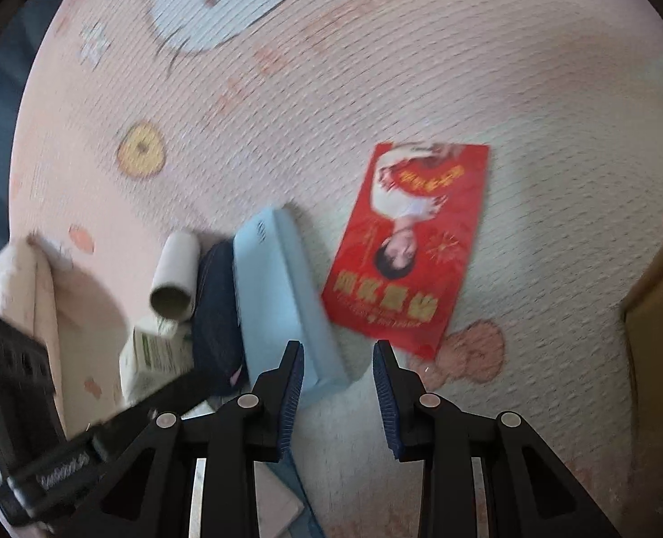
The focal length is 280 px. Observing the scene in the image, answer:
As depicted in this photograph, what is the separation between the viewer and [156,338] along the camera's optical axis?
20.4 centimetres

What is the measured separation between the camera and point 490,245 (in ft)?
0.454

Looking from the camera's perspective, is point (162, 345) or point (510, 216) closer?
point (510, 216)

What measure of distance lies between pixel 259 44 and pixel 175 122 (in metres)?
0.104

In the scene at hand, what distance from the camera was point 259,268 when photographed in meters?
0.213

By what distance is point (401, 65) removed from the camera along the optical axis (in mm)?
155

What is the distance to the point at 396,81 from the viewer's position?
0.164 metres

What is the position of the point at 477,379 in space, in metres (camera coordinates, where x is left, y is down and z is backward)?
(-0.072, 0.054, -0.115)

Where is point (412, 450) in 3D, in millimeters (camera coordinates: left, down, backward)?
(-22, 50, -63)

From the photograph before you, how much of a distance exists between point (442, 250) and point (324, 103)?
0.137 metres

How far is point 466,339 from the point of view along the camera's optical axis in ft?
0.417

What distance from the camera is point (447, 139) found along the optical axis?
0.585 ft

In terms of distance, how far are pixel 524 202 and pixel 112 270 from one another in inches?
19.35

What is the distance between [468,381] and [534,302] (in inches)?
2.07

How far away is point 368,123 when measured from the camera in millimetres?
188

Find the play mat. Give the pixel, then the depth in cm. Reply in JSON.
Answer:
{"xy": [537, 107], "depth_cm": 14.1}

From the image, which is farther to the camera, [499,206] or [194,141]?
[194,141]
